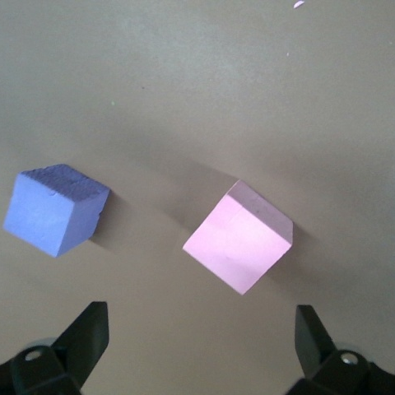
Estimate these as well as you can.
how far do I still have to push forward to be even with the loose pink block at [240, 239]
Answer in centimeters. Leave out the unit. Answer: 8.4
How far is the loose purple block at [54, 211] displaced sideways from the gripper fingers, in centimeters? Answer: left: 13.6
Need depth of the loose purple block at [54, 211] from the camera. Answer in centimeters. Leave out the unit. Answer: 27.6
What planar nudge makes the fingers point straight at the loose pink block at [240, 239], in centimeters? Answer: right: 2.4 / up: 2.6
